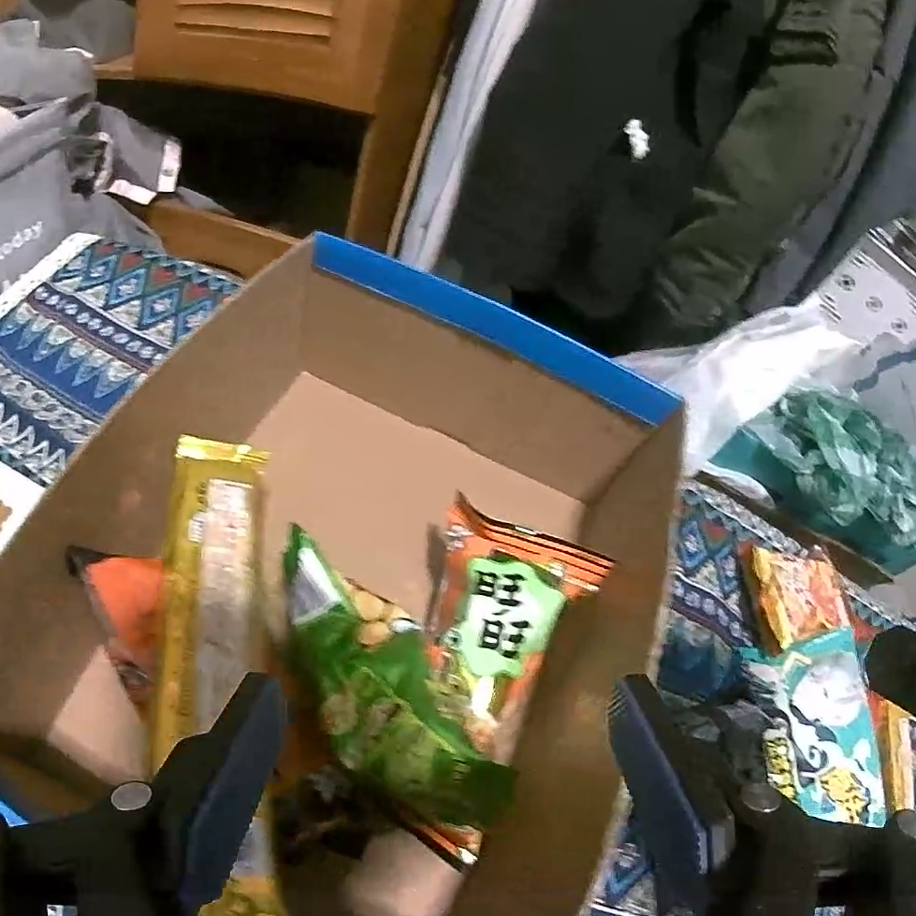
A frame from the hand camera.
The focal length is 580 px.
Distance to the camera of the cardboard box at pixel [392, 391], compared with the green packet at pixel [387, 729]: farther.
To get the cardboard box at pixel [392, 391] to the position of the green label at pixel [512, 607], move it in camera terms 6.3 centimeters to the right, 12.2 centimeters down and 10.7 centimeters back.
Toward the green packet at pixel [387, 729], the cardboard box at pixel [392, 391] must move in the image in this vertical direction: down.
